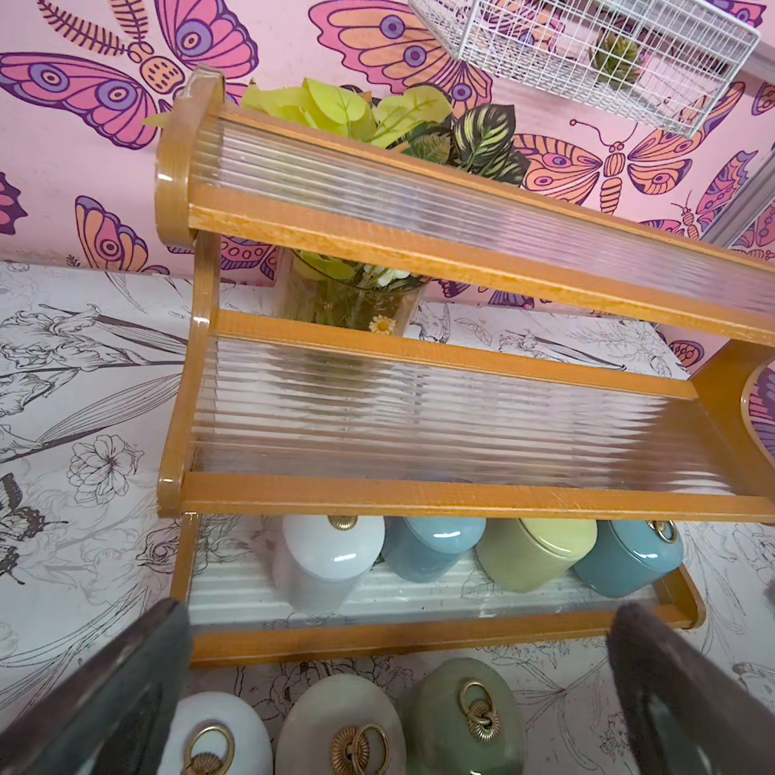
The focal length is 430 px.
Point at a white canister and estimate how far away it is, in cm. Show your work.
Position in the image: (326, 547)
Edge pixels: (273, 563), (371, 565)
Size in the image = √((371 − 273)² + (565 − 563)²) = 98 px
Actual size ≈ 7.1 cm
Depth = focal length × actual size / size in the image = 430 × 7.1 / 98 = 31.2 cm
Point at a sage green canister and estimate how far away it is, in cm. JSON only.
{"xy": [464, 719], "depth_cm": 26.3}
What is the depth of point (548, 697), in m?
0.368
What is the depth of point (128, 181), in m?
0.490
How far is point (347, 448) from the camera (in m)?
0.280
